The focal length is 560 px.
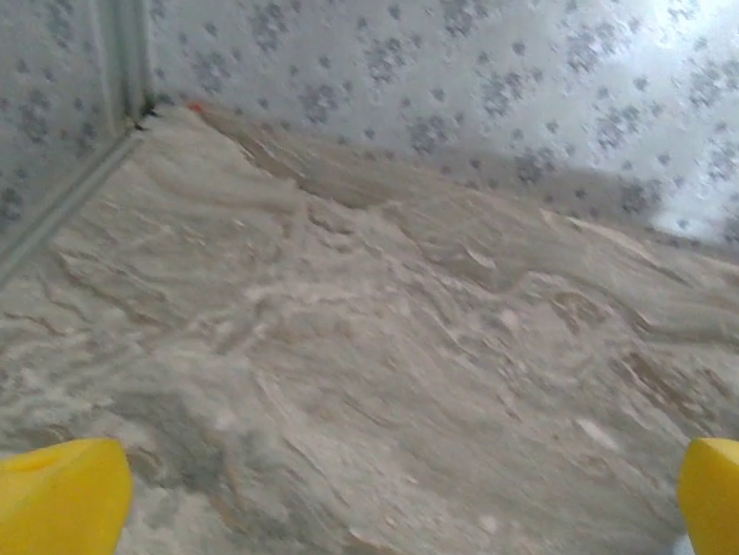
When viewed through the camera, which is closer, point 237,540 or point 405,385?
point 237,540

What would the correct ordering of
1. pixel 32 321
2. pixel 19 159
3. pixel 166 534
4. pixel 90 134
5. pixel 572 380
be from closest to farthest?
pixel 166 534 < pixel 32 321 < pixel 572 380 < pixel 19 159 < pixel 90 134

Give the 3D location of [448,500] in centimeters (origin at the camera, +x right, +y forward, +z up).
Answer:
(4.9, 34.8, -13.8)

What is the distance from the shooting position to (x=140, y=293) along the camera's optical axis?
1.324 ft

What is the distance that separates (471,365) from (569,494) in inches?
4.26

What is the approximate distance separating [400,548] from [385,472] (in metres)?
0.04

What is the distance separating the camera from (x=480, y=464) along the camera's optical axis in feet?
1.21

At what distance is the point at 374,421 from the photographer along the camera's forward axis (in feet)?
1.23

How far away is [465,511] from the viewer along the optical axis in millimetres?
346

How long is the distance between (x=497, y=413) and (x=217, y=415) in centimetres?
19.0

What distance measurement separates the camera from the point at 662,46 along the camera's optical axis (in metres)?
0.46

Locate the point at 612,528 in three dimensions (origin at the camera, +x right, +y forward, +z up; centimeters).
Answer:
(15.6, 35.6, -16.1)

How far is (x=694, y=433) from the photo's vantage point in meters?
0.41

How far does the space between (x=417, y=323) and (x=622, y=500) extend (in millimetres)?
186

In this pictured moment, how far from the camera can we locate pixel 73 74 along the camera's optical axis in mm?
518

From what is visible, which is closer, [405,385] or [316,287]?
[405,385]

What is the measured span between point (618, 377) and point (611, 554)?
0.14m

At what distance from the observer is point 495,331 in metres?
0.45

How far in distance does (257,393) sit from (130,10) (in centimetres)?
40.4

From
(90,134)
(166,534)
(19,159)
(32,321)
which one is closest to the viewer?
(166,534)

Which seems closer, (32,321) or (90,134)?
(32,321)

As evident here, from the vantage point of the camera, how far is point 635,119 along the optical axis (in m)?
0.51

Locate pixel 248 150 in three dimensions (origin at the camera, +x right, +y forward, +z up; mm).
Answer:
(-116, 540, 123)
